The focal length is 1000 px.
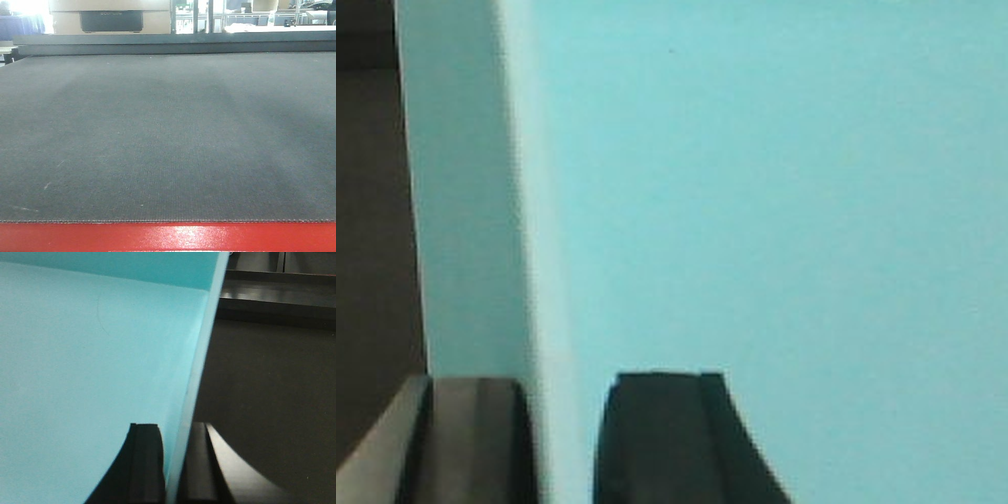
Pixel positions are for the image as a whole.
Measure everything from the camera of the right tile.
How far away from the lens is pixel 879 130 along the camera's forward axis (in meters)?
0.246

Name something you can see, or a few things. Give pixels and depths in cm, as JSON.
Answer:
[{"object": "blue bin", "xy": [836, 222], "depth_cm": 23.6}]

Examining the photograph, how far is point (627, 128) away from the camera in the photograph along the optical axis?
0.225 metres

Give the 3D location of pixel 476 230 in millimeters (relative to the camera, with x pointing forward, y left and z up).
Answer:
(145, 28, 3)

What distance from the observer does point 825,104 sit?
0.796 feet

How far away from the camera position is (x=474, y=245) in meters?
0.148

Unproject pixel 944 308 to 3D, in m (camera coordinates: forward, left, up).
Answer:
(0.241, -0.061, -0.012)

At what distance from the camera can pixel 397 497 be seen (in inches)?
3.45

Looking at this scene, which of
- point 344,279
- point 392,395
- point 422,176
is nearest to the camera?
point 422,176

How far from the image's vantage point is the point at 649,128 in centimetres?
22.7

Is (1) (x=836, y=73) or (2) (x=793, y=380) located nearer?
(2) (x=793, y=380)

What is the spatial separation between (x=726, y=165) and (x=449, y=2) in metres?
0.091

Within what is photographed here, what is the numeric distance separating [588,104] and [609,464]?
140 mm

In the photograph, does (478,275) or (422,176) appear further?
(422,176)

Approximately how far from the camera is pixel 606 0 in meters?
0.233

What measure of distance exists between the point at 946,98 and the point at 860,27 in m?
0.027

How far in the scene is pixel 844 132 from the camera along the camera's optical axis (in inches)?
9.55

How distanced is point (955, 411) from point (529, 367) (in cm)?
15.0
